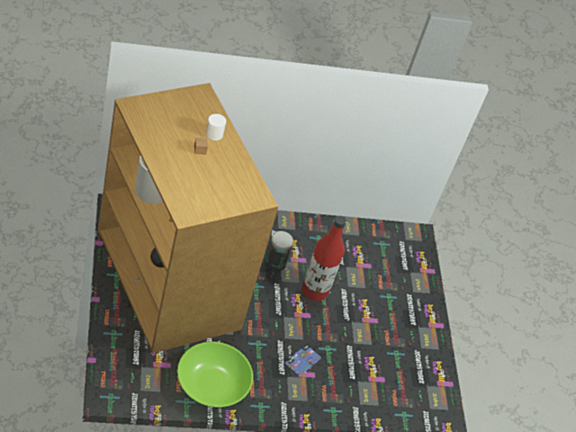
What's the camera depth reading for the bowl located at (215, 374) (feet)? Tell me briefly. 10.0 feet.
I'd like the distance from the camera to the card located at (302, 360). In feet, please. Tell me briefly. 10.3 feet.
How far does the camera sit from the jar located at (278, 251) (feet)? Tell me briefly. 10.6 feet from the camera.
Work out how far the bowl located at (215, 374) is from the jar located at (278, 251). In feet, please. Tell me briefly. It comes to 1.3 feet.
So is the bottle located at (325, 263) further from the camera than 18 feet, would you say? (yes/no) no
